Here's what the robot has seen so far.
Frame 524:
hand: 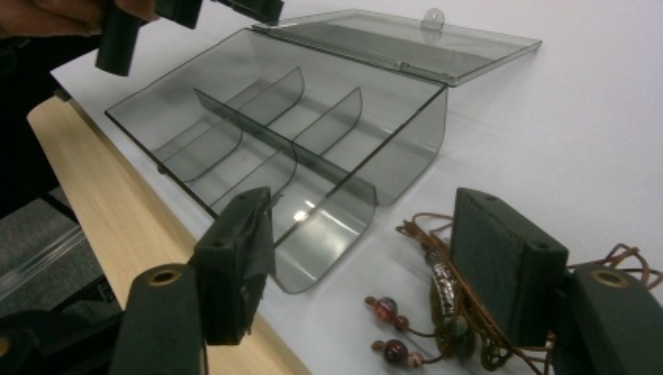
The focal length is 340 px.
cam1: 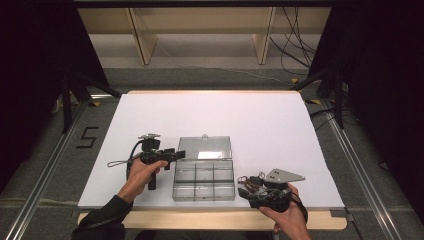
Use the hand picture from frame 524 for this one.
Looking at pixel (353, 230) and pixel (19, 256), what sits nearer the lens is pixel (353, 230).
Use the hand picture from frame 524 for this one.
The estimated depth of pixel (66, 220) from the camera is 1207 mm.
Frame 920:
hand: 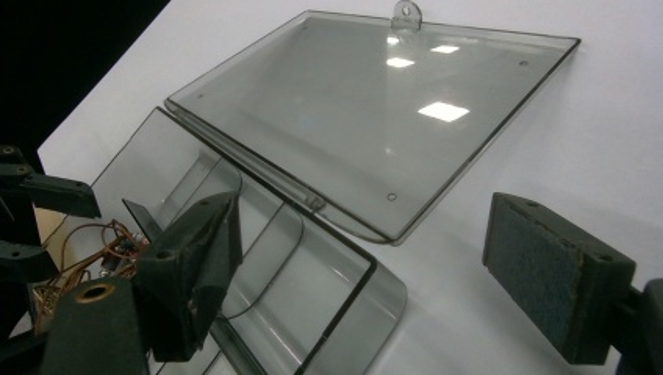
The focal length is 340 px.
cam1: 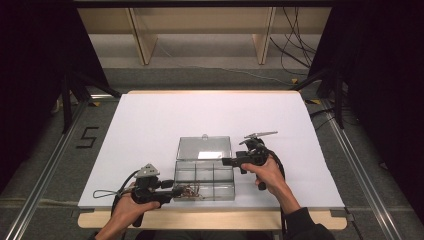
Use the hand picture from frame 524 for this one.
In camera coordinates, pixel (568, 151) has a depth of 179 mm.
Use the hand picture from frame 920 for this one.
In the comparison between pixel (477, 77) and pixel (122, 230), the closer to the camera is pixel (477, 77).
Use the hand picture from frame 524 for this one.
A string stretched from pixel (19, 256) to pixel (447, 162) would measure 1477 mm.
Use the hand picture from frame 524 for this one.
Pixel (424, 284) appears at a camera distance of 148 mm.
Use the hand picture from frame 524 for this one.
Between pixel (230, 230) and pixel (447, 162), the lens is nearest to pixel (230, 230).
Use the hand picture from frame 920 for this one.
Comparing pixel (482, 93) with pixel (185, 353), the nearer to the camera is pixel (185, 353).
